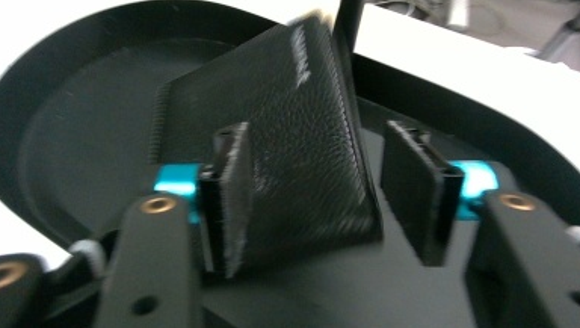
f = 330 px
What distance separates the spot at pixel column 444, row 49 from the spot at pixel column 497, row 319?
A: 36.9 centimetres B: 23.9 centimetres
B
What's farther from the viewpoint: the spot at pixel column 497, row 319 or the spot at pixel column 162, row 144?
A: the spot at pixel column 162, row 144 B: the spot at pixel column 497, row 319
A
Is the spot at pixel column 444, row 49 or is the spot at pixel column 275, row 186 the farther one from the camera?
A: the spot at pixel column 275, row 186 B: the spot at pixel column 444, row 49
B
